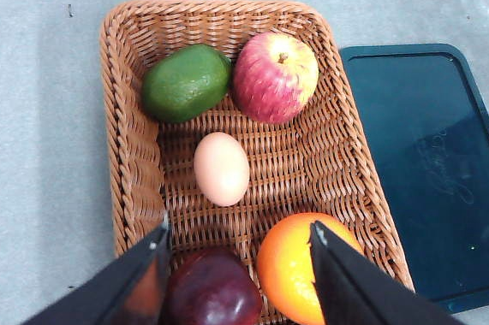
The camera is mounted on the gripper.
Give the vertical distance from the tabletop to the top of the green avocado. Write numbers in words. seven centimetres
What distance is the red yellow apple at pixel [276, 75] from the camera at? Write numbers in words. thirty centimetres
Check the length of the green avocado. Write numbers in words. eight centimetres
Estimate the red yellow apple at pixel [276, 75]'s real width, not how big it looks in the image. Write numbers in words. seven centimetres
